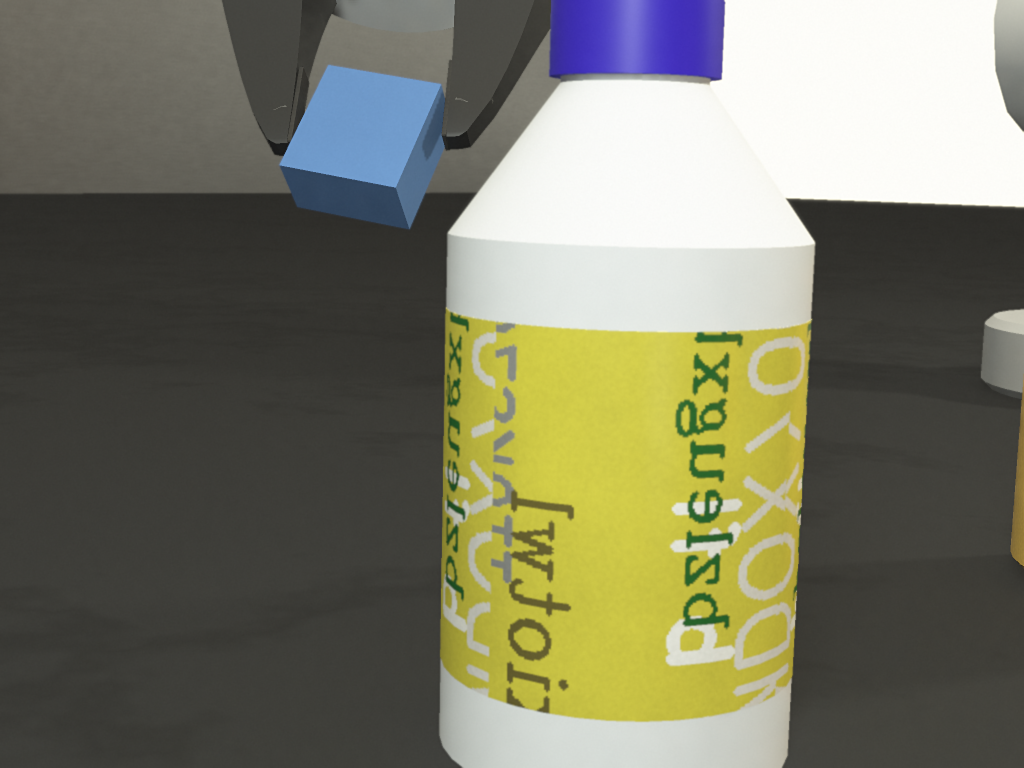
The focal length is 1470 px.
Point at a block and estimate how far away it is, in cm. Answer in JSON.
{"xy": [366, 146], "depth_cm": 35.3}
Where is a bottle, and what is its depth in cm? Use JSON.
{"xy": [624, 419], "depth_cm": 23.1}
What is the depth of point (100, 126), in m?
3.82
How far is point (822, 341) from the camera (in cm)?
90.2
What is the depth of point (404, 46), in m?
4.65
